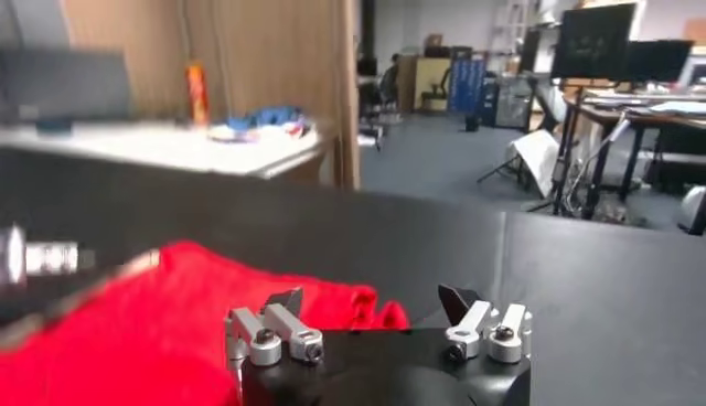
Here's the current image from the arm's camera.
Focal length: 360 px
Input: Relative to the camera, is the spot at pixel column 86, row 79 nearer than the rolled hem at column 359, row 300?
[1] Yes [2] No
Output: [2]
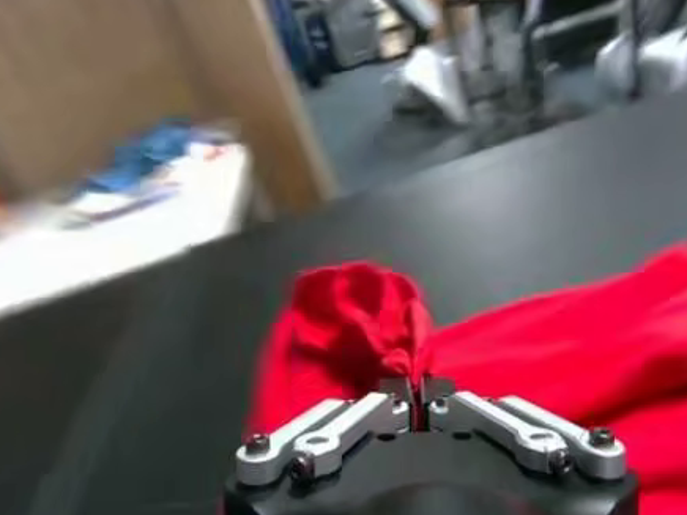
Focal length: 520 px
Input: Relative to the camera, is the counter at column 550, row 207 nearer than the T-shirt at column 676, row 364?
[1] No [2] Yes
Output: [1]
